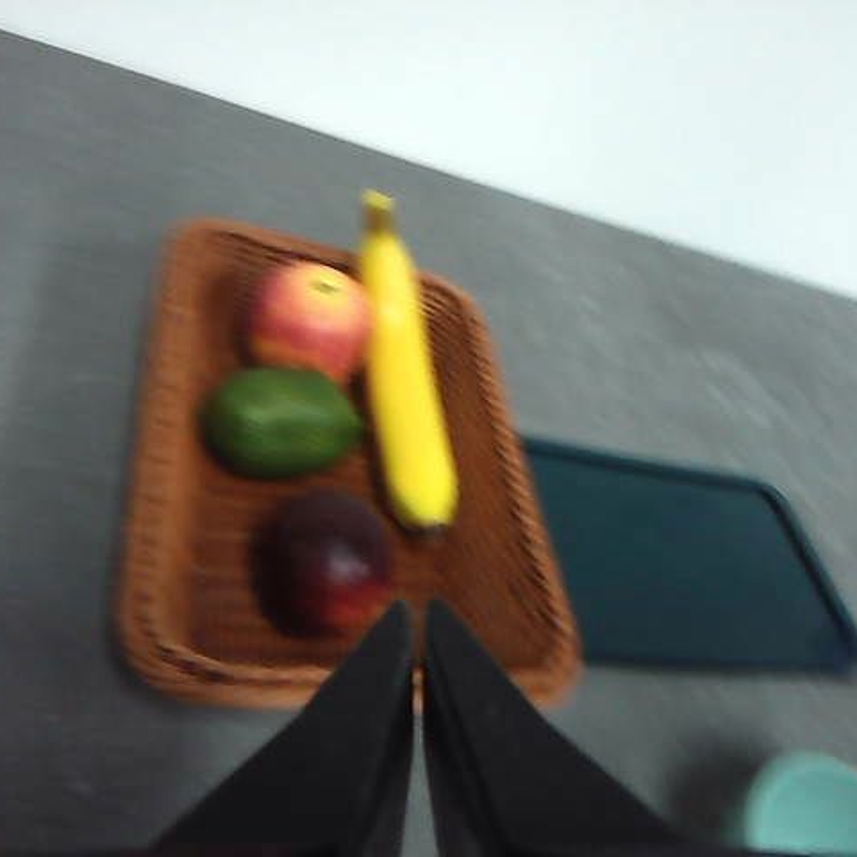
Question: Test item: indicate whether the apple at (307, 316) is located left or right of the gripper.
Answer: Left, that's it.

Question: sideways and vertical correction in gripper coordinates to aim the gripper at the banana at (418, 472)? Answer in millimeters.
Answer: The alignment correction needed for the banana at (418, 472) in gripper coordinates is 1 mm left and 95 mm down.

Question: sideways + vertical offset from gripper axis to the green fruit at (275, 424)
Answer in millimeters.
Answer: It's 69 mm left and 62 mm down in the gripper's frame.

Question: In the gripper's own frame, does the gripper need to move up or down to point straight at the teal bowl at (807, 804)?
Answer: For pointing at the teal bowl at (807, 804), the required vertical shift in the end effector's frame is down.

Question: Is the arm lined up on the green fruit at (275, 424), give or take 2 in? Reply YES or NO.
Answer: NO.

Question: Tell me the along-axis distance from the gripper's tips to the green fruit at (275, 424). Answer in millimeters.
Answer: The green fruit at (275, 424): 257 mm.

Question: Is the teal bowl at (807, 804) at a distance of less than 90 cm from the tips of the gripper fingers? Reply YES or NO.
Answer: YES.

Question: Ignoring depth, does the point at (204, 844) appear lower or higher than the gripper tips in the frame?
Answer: In the frame, the point at (204, 844) appears lower than the gripper tips.

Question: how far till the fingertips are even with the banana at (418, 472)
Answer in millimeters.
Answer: 277 mm or so.

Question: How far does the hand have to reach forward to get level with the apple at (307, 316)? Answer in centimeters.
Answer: Something like 31.2 cm.

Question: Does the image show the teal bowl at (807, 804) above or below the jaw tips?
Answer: The teal bowl at (807, 804) appears below the jaw tips in the image.

